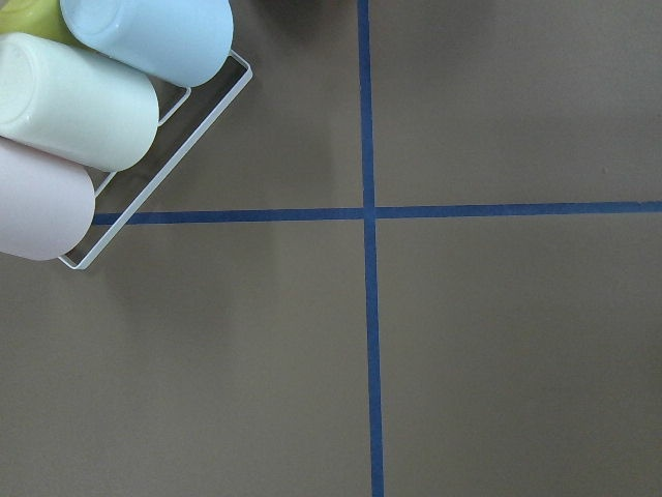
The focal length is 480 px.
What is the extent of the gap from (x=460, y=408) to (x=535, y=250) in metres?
0.150

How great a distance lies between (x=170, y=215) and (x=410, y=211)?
20.7 cm

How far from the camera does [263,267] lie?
412mm

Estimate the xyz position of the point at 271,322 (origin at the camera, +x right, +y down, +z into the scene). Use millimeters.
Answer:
(-51, 60, 409)

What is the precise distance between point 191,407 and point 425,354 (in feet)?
0.661

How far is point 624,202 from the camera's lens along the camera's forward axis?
0.420 meters

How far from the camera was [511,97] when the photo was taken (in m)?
0.425

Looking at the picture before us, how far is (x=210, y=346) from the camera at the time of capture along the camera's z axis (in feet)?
1.336

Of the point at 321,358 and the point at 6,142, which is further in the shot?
the point at 321,358

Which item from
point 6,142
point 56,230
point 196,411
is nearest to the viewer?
point 6,142

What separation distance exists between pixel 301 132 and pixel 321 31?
0.093m

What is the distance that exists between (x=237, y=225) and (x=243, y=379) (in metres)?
0.131

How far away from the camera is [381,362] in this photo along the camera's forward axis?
1.338 feet

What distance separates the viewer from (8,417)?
0.401 m

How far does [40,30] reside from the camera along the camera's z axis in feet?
0.902

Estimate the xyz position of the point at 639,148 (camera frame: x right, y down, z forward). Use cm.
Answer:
(27.2, -9.1, 42.3)

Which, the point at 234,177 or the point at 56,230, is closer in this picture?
the point at 56,230

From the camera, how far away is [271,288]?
0.411 metres

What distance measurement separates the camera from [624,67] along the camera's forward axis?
429 mm

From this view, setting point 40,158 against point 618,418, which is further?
point 618,418

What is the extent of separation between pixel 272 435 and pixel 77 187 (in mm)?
244

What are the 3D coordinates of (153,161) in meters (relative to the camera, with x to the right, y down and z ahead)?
(-0.153, -0.078, 0.415)

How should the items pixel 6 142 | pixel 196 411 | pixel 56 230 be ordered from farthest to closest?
pixel 196 411, pixel 56 230, pixel 6 142
